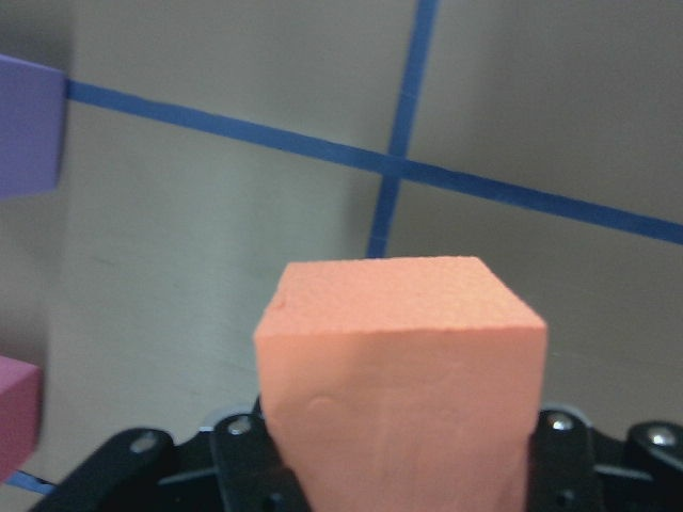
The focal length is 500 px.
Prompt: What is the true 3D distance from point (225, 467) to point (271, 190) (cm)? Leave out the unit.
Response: 17.1

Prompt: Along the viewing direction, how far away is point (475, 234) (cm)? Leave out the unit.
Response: 25.1

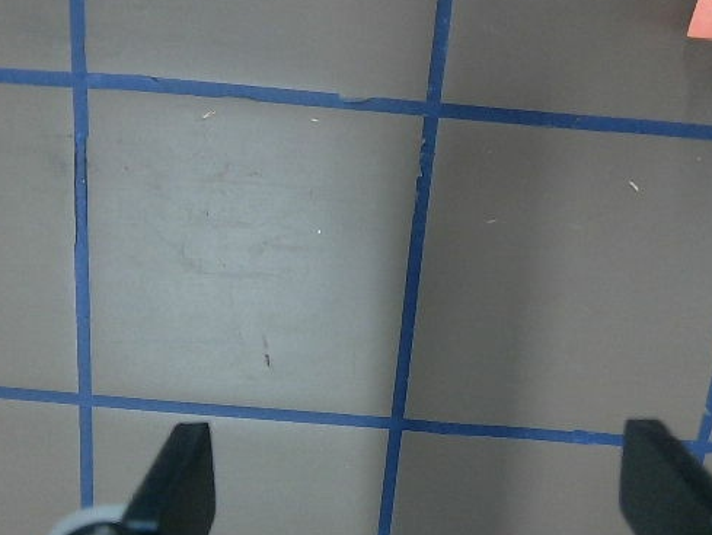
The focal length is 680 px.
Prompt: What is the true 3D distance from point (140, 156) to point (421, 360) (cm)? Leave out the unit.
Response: 25.0

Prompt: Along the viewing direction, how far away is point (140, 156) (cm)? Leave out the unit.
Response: 47.5

